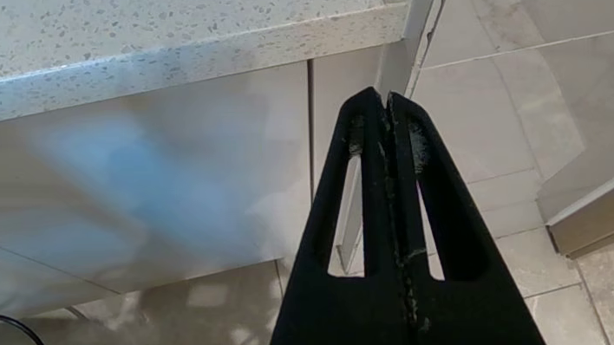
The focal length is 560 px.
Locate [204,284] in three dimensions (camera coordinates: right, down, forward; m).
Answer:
(-0.185, 0.202, 1.046)

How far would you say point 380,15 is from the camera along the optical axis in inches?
12.36

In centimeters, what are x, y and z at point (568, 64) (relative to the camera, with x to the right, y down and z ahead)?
(18.5, -7.6, 38.2)

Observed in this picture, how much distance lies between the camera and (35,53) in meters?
0.303

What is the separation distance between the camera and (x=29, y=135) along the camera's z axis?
39.5cm

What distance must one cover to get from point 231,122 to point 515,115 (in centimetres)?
23.5

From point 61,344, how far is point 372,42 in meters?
0.929

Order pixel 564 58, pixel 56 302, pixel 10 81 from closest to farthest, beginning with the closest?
pixel 10 81 → pixel 564 58 → pixel 56 302

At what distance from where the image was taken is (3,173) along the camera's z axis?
1.479 feet

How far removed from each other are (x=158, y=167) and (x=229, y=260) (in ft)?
1.506

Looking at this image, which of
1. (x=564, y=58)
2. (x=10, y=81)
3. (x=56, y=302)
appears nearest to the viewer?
(x=10, y=81)

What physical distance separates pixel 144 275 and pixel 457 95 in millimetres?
657

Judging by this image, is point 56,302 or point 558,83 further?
point 56,302

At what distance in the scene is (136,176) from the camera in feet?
1.687

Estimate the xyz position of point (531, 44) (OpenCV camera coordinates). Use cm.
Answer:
(14.2, -8.1, 34.3)

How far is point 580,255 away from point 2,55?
96.1 centimetres

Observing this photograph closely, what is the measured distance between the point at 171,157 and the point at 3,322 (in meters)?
0.731

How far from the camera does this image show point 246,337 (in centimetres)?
103.2

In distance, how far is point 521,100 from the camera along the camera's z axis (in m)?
0.432

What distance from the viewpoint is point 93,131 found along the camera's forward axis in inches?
16.19

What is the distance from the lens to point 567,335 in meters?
1.024

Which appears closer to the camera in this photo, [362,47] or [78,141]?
[362,47]
